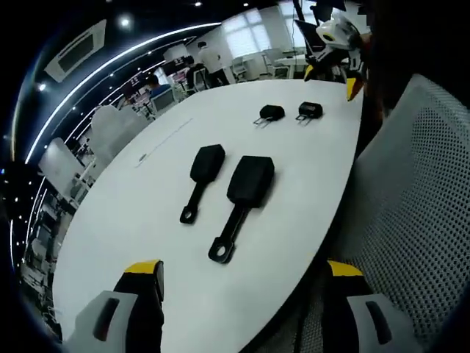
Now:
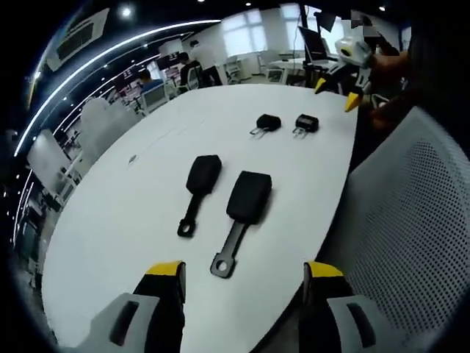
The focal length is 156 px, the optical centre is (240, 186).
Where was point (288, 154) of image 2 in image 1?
[292, 139]
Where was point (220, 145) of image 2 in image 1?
[224, 136]
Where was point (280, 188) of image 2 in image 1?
[283, 171]
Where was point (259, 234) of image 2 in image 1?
[261, 217]
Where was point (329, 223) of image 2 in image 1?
[335, 204]
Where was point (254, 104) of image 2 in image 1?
[257, 97]
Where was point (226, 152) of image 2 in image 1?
[230, 142]
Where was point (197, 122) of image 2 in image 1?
[203, 119]
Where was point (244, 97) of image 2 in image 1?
[249, 92]
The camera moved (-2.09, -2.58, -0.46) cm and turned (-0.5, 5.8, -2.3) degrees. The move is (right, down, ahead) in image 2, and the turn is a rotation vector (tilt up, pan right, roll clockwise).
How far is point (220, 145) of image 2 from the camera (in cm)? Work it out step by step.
In image 1: (224, 136)
Lens distortion: small
Without the rotation = (224, 136) rotated by (0.5, -5.8, 2.3) degrees = (210, 133)
Shift in y = 133 - 145 = -12 px
Pixels from centre = 133 - 186 = -53 px
Depth = (focal length * move down - pixels from centre * move ahead) / shift = (156 * (-2.58) - (-53) * (-0.46)) / (-12) = (-402.48 - 24.38) / (-12) = -426.86 / (-12) = 35.6 cm
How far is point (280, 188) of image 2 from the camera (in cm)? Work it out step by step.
In image 1: (283, 171)
Lens distortion: small
Without the rotation = (283, 171) rotated by (0.5, -5.8, 2.3) degrees = (267, 171)
Shift in y = 171 - 188 = -17 px
Pixels from centre = 171 - 186 = -15 px
Depth = (focal length * move down - pixels from centre * move ahead) / shift = (156 * (-2.58) - (-15) * (-0.46)) / (-17) = (-402.48 - 6.9) / (-17) = -409.38 / (-17) = 24.1 cm
